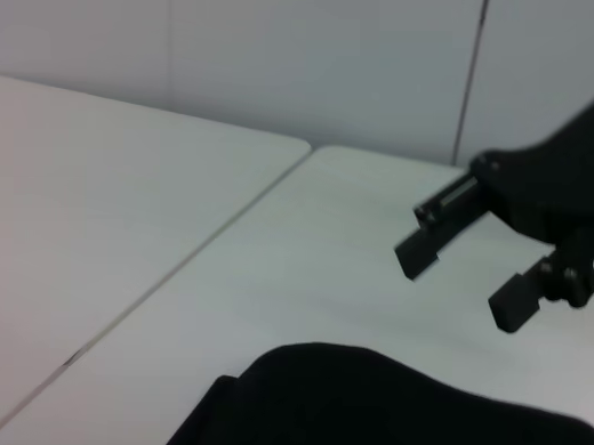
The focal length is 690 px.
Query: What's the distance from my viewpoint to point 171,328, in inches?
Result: Estimated at 19.9 in.
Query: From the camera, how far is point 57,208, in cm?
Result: Somewhere near 65.9 cm.
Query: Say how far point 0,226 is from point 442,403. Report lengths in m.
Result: Approximately 0.415 m.
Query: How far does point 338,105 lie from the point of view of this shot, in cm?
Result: Close to 87.0 cm.
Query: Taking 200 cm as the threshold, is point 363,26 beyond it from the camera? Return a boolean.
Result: False
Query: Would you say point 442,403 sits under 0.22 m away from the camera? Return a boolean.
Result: False
